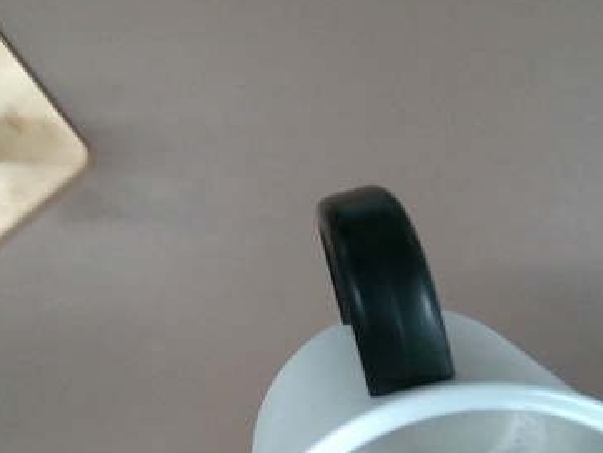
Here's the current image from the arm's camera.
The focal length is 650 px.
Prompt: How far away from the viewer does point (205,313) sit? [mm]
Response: 499

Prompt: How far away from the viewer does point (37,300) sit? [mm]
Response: 505

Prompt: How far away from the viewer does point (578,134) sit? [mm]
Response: 492

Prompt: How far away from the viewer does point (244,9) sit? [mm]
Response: 506

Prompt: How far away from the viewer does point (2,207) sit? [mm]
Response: 499

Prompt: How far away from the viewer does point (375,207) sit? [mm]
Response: 122

